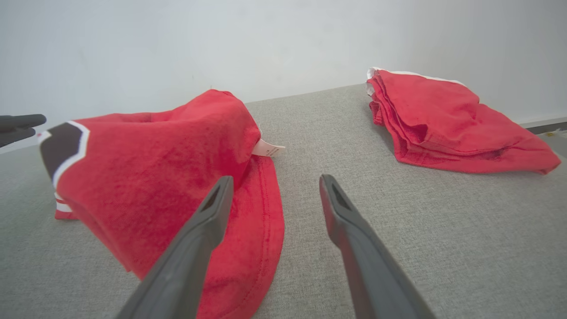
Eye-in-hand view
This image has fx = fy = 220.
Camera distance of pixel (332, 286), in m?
0.148 meters
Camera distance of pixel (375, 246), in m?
0.071 meters
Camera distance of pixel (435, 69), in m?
0.557 meters
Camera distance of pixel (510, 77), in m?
0.577 meters
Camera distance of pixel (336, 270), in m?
0.155 meters
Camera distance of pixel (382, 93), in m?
0.258 meters
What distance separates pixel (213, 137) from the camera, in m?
0.168 meters
